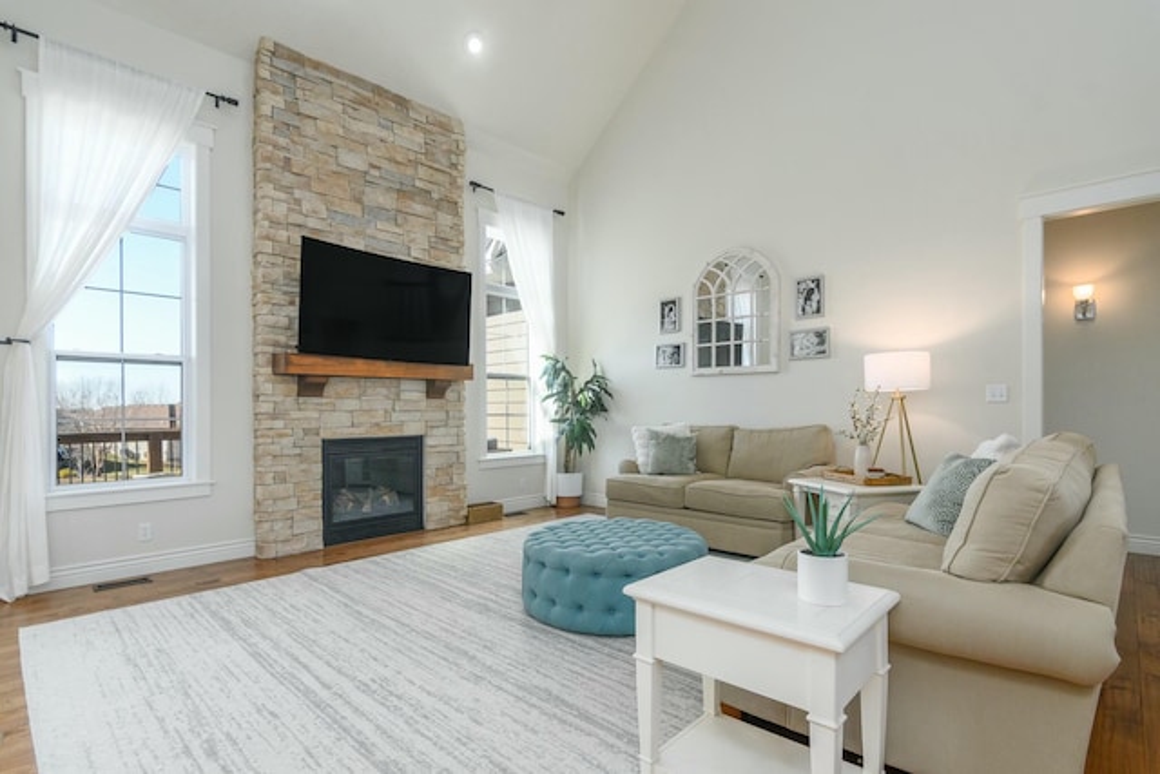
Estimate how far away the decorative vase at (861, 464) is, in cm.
390.4
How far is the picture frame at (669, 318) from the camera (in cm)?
588.3
